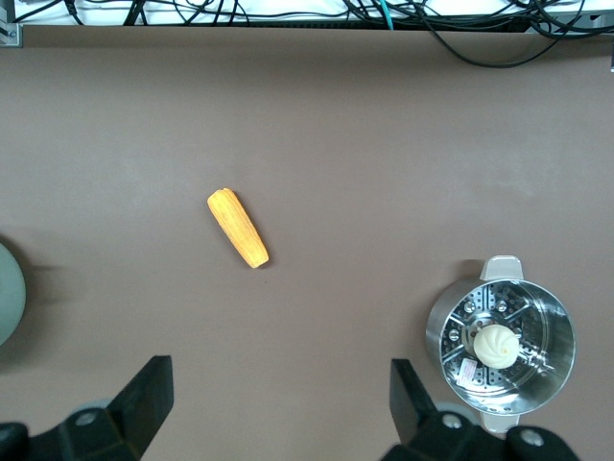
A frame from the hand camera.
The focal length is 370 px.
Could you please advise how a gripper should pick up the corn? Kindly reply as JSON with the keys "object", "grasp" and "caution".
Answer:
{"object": "corn", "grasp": "Close the jaws across its narrow width, near the middle of its length", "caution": "Use gentle, steady pressure, as its rounded shape may roll or slip"}
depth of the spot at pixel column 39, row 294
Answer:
About 70.3 centimeters.
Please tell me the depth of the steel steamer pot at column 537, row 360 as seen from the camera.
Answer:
About 68.8 centimeters.
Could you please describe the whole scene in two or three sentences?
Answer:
A plain, greyish-brown surface holds a yellow ear of corn near the middle and a shiny round metal pot with pale handles on the right. Two black gripper parts reach in from the bottom edge, and part of a pale green rounded object shows at the left. A tangle of dark cables runs along the top.
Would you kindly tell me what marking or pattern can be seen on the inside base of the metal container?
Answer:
Its inside base has a pattern of holes arranged around a pale central piece.
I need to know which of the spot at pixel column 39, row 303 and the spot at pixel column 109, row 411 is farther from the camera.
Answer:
The farther one is the spot at pixel column 39, row 303.
